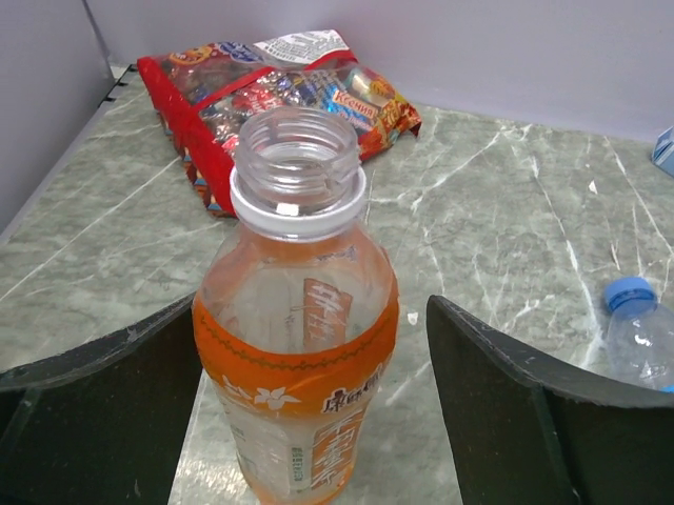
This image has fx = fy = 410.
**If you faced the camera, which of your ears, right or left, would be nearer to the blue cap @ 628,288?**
Left

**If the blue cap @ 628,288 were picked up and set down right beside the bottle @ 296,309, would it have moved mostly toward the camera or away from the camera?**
Toward the camera

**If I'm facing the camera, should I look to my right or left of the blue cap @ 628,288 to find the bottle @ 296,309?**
Right

